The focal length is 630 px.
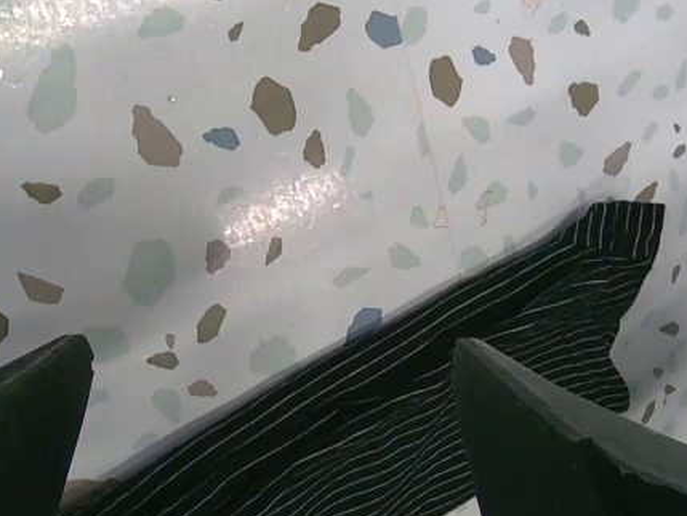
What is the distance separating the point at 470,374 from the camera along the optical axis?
13.7 cm

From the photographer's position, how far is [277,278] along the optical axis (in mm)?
215

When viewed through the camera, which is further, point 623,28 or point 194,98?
point 623,28

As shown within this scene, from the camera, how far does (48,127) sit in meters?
0.167

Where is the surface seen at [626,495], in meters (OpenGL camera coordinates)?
(0.032, -0.027, -0.074)

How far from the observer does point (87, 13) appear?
16.6 cm

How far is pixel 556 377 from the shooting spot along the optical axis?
0.941 ft

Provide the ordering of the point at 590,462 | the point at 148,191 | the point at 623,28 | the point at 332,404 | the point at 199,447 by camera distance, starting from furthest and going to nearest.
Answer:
the point at 623,28, the point at 332,404, the point at 199,447, the point at 148,191, the point at 590,462

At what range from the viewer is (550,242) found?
0.282m

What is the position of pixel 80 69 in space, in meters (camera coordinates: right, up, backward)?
(-0.073, 0.053, -0.169)

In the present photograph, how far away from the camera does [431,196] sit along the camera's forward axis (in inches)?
9.56

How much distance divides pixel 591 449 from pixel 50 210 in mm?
150

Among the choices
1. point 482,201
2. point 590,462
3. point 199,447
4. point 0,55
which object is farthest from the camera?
point 482,201

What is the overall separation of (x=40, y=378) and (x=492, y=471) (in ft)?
0.288

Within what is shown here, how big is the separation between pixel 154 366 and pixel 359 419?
8.2 cm

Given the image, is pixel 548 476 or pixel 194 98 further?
pixel 194 98

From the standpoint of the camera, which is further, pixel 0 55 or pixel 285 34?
pixel 285 34

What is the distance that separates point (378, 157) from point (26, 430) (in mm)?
152

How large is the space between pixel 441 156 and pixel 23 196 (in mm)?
148

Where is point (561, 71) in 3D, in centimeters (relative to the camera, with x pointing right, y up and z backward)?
(9.1, 7.8, -26.5)

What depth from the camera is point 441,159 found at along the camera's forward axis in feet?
0.793

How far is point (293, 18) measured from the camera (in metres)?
0.199

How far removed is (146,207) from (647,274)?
23.7 cm
